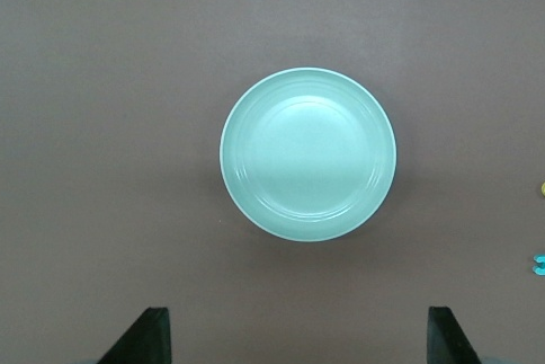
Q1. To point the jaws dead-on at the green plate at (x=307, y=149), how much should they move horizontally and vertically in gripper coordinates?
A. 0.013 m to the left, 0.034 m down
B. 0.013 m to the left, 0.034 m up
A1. B

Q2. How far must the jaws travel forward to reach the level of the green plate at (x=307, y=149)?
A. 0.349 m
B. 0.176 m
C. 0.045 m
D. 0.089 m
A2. A

